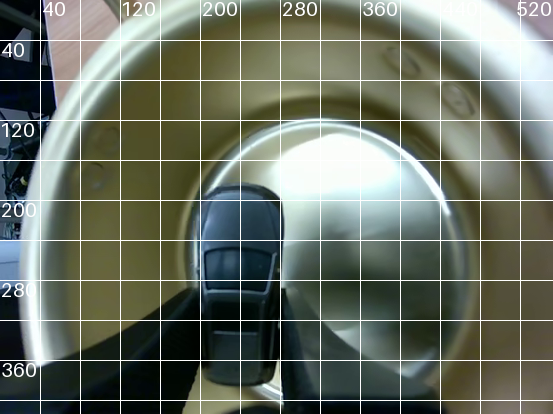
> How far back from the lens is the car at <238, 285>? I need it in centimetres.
9.8 centimetres
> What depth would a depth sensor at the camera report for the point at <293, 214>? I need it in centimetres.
13.4 centimetres
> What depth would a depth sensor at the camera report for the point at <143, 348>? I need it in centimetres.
7.2 centimetres
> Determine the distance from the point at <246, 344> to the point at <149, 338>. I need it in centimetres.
3.6 centimetres
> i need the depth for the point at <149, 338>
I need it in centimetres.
7.6 centimetres
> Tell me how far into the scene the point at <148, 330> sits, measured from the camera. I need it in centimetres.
8.1 centimetres
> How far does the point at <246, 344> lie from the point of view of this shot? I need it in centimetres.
10.4 centimetres
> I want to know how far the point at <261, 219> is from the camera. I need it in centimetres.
9.8 centimetres
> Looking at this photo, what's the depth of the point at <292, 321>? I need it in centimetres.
9.0 centimetres
